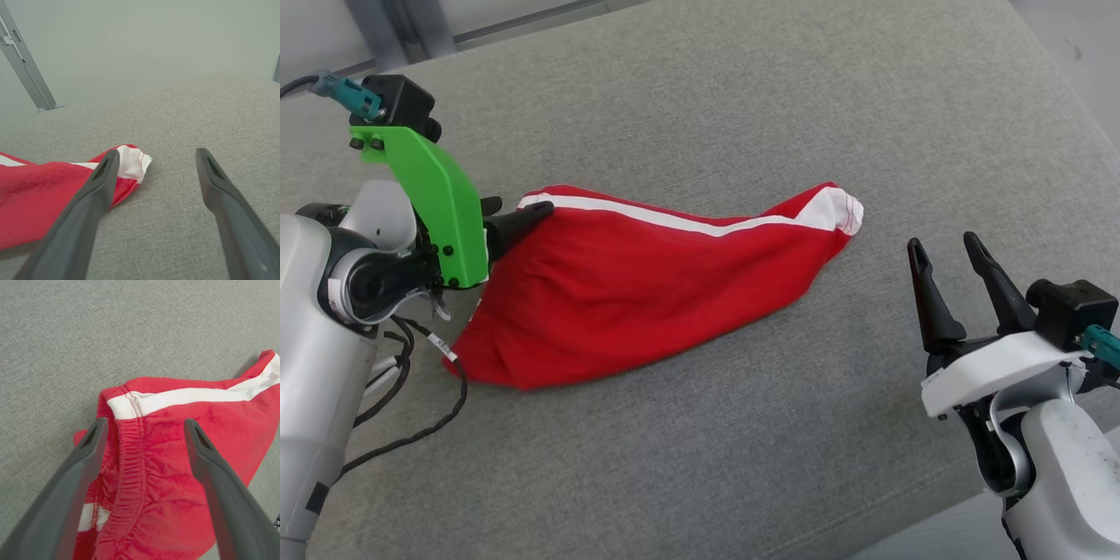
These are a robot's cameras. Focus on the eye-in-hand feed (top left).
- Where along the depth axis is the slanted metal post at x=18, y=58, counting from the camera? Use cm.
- 64.5 centimeters
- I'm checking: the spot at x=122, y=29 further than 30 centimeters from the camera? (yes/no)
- Yes
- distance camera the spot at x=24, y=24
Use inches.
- 23.2 inches
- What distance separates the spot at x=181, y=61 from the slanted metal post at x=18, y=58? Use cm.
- 56.9 centimeters
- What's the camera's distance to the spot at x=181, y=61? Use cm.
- 72.5 centimeters
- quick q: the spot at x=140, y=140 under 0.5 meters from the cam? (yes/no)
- Yes
